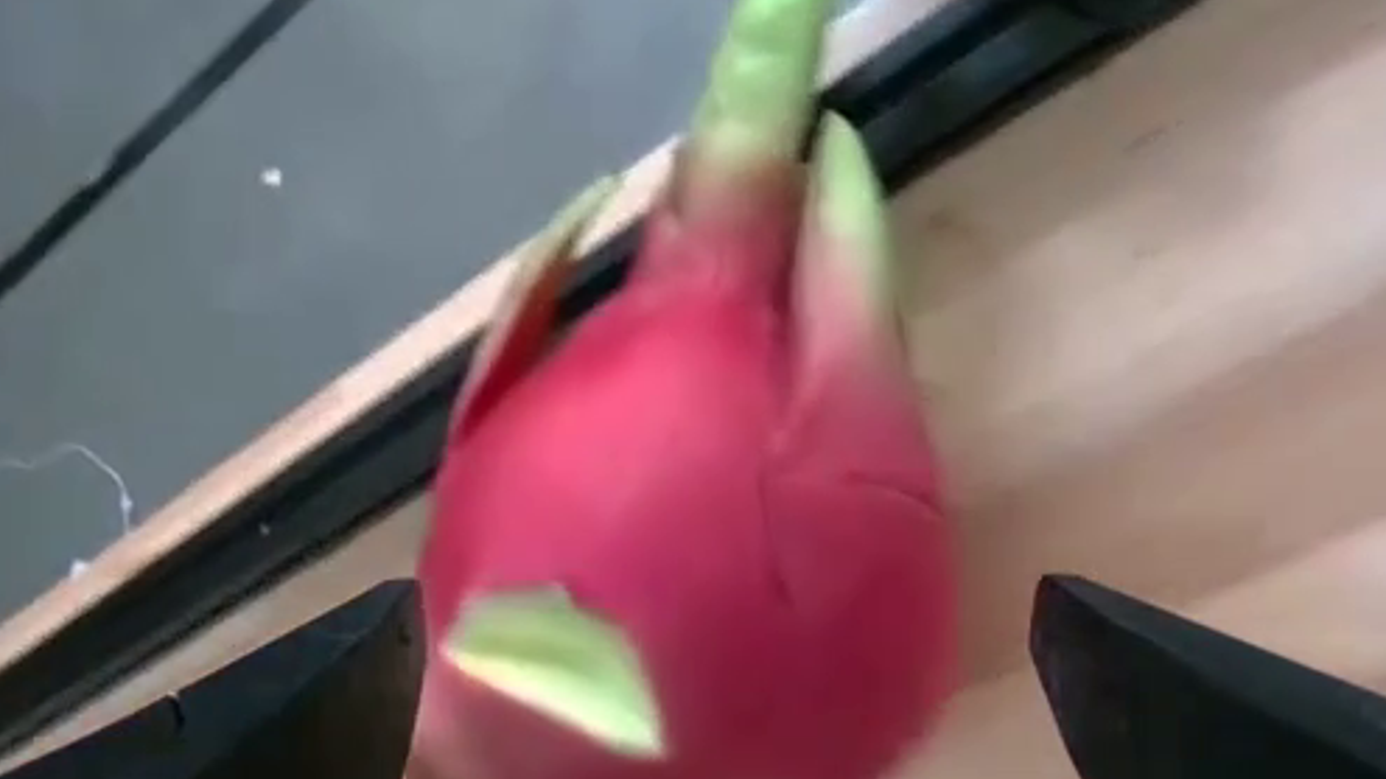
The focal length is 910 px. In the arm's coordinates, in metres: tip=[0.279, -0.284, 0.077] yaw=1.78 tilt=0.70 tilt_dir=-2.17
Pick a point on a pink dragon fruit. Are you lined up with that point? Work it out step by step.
Pink dragon fruit: at (690, 578)
Spot straight below the gripper: (789, 607)
Gap right in the image ~ -0.010 m
Gap up in the image ~ 0.003 m
Image right, in the arm's axes = (cos(yaw), sin(yaw)) = (cos(1.78), sin(1.78)) = (-0.208, 0.978)
Image up, in the arm's axes = (-sin(yaw), cos(yaw)) = (-0.978, -0.208)
Move = gap right * image right + gap up * image up = -0.010 * (-0.208, 0.978) + 0.003 * (-0.978, -0.208) = (-0.001, -0.010) m
Goal = tip + move = (0.279, -0.284) + (-0.001, -0.010) = (0.278, -0.294) m
Distance to move = sqrt((-0.001)**2 + (-0.010)**2) = 0.010 m
Lined up (within 0.02 m)? 0.010 < 0.02, so yes
